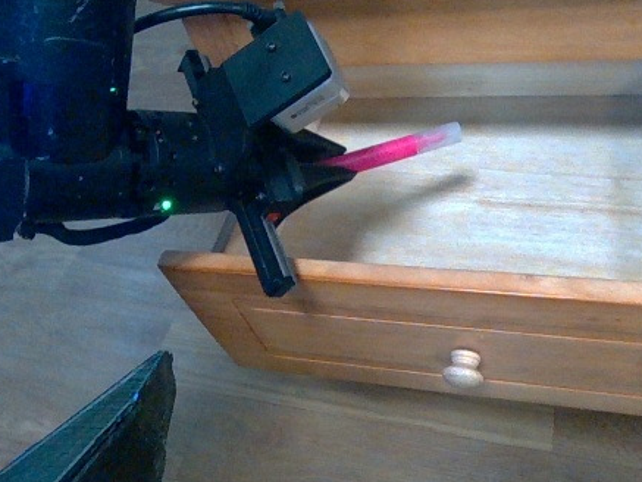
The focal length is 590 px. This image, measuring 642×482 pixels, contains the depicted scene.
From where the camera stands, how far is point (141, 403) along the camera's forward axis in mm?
88

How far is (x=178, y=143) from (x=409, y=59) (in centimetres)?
20.5

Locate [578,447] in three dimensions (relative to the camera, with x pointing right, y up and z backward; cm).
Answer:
(27.5, -22.1, -61.0)

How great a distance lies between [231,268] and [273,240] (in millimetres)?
51

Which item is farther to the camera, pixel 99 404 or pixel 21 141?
pixel 21 141

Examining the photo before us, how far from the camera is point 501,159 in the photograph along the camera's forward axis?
0.49 meters

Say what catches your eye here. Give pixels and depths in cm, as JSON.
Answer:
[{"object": "marker", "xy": [400, 149], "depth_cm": 41.3}]

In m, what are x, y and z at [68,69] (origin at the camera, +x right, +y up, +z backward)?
(-0.100, 0.068, -0.236)

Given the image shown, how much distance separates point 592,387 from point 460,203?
6.94 inches

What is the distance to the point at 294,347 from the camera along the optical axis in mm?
415

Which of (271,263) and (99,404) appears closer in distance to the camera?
(99,404)

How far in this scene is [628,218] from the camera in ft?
1.39

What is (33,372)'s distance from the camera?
2.817ft

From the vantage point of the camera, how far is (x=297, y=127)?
30.3cm

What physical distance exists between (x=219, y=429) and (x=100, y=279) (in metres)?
0.35

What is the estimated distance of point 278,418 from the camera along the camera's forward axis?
0.72 metres

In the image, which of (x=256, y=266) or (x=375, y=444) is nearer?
(x=256, y=266)

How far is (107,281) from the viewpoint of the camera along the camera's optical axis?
36.62 inches
